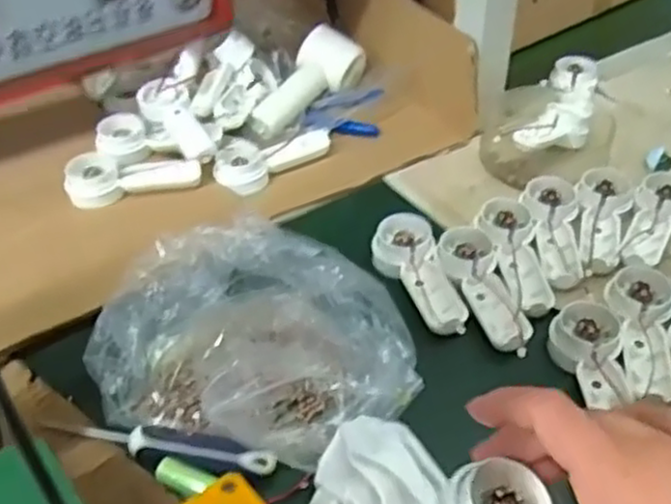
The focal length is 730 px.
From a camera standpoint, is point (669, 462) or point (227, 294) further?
point (227, 294)

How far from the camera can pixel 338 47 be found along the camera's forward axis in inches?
29.78

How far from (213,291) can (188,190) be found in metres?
0.135

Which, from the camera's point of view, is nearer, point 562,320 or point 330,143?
point 562,320

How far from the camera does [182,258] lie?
0.538 meters

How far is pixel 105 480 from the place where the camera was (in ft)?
1.434

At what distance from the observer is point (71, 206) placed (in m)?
0.611

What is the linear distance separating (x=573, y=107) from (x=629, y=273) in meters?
0.220

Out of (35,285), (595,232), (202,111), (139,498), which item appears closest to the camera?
(139,498)

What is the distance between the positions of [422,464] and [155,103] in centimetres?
43.0

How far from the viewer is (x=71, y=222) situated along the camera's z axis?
0.593m

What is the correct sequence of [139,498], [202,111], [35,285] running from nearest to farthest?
[139,498] < [35,285] < [202,111]

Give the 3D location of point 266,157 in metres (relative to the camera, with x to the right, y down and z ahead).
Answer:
(-0.062, -0.086, 0.669)

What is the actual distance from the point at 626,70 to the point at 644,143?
143 millimetres

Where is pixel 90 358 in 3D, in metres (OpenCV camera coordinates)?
(-0.159, 0.069, 0.478)

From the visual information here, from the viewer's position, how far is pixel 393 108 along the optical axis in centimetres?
74.5

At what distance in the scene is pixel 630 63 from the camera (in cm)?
82.6

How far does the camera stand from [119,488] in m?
0.433

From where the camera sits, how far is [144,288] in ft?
1.701

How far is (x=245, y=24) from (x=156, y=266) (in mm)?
406

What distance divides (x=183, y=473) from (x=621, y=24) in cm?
79.0

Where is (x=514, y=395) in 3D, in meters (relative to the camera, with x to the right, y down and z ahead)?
(0.075, 0.060, 0.307)
